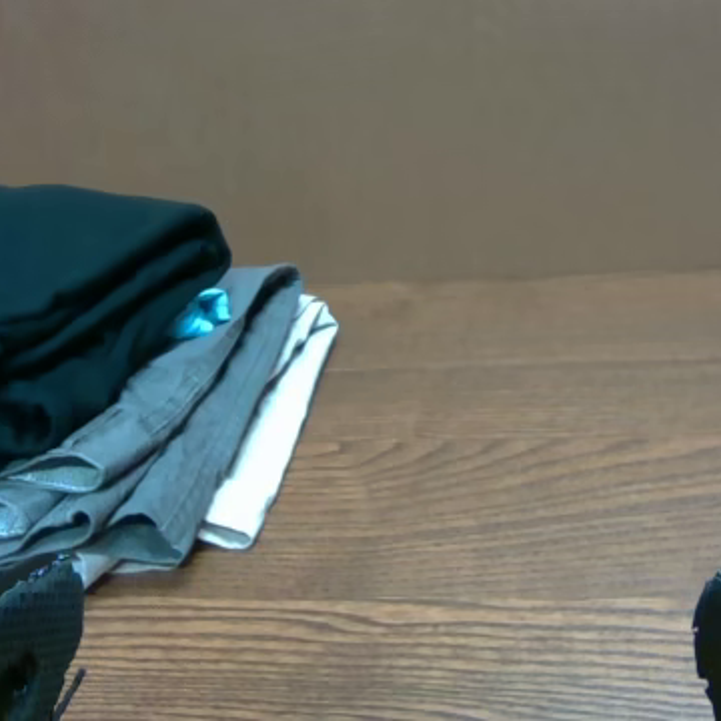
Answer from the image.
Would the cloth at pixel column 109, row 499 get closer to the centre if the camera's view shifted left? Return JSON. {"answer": "yes"}
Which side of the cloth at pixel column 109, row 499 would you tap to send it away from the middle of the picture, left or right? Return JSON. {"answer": "right"}
